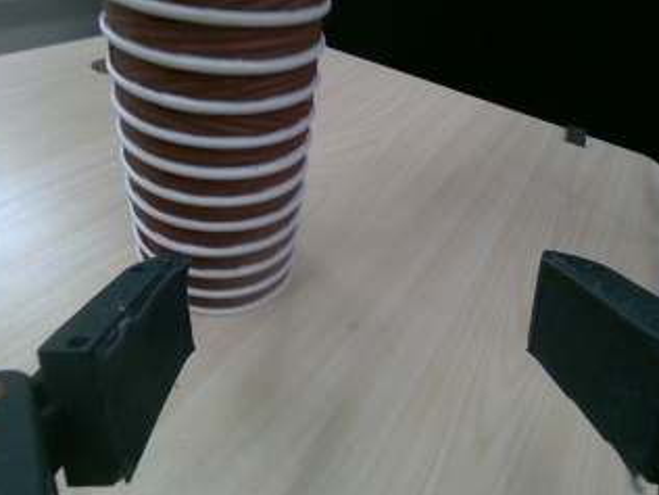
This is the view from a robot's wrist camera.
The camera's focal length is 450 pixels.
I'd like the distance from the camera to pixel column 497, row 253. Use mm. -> Estimated at 314 mm.
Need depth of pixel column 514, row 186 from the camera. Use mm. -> 394 mm.
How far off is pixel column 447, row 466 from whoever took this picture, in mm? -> It's about 191 mm away.
